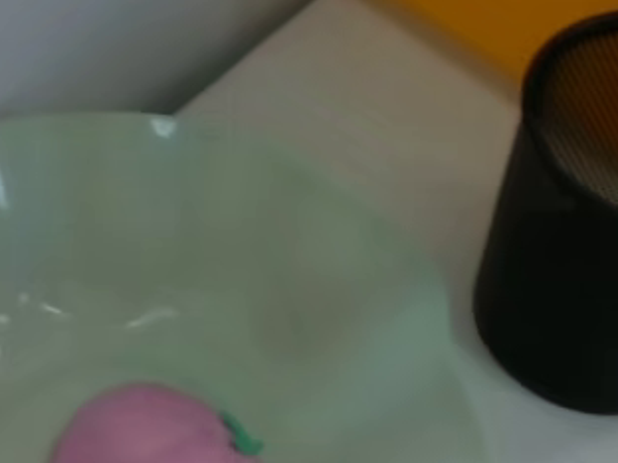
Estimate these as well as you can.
The 3D distance between the point at (490,410) and the point at (24,56) comes to 19.3cm.
The camera depth at the point at (353,347) is 37.4cm.
The point at (339,277) appears at a camera distance of 38.2cm.
The distance between the lens and the point at (24,56) is 39.9cm.
The point at (187,384) sits 39.4cm from the camera.
From the lens, the point at (133,143) is about 38.9cm away.
Relative to the camera, the point at (490,410) sits at a depth of 39.8cm.
